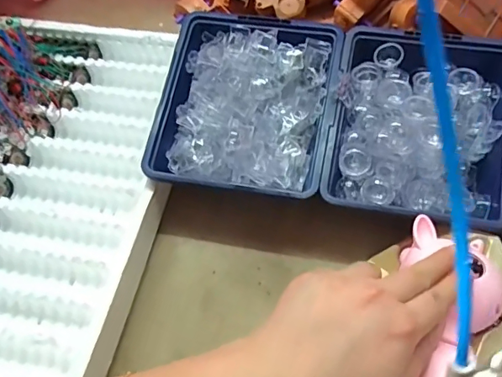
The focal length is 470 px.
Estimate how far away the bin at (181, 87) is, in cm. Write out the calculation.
Opposite edges: (160, 98), (329, 123)
Physical size ≈ 14.4 cm
Apparent size = √((329 − 160)² + (123 − 98)²) = 171 px
Depth = focal length × physical size / apparent size = 470 × 14.4 / 171 = 39.6 cm
